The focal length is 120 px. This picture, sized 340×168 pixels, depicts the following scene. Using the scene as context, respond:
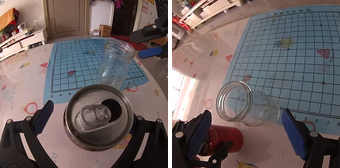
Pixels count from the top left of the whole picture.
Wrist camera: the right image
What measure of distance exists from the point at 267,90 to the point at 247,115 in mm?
129

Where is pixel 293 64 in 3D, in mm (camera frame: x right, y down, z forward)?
(85, -43, 244)

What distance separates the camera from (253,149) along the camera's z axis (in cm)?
21.8

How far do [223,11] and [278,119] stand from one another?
6.748 ft

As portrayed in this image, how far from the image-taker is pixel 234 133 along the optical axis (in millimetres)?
220

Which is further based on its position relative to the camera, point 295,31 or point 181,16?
point 181,16

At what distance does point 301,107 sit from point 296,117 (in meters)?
0.02

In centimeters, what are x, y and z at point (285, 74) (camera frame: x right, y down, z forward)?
(6.5, -2.1, 24.6)

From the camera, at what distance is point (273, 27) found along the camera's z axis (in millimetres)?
314

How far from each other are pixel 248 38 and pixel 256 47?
2.41 inches

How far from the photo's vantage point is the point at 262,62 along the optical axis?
288 millimetres

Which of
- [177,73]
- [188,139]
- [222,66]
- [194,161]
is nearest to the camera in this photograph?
[188,139]

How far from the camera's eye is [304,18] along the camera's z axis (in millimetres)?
269

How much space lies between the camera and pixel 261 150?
0.21 m

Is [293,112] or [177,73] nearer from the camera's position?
[293,112]

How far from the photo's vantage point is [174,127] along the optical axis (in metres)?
0.20

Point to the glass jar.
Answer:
(245, 104)

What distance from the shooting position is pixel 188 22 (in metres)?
1.92
